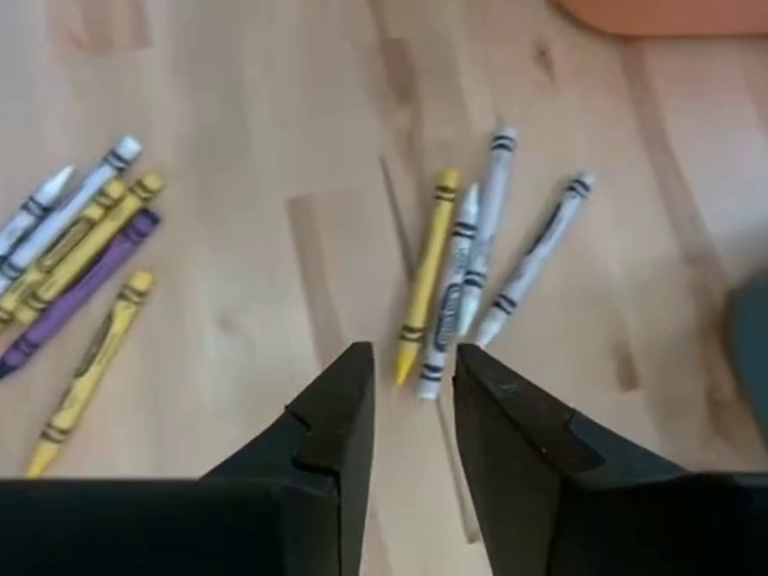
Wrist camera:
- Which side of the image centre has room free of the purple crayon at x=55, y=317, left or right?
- Right.
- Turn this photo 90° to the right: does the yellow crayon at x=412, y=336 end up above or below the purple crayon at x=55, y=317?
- Below.
